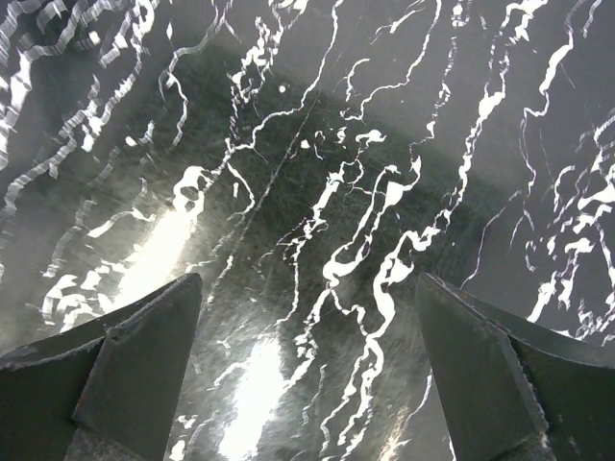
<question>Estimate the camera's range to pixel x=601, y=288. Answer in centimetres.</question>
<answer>29.9</answer>
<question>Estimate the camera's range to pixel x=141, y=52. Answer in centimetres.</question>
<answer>29.8</answer>
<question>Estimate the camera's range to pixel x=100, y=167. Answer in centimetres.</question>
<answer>29.0</answer>
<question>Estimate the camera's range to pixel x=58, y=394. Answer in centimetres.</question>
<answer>6.7</answer>
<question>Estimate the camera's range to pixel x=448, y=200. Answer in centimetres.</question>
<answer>30.0</answer>
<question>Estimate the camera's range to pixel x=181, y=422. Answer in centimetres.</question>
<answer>27.9</answer>
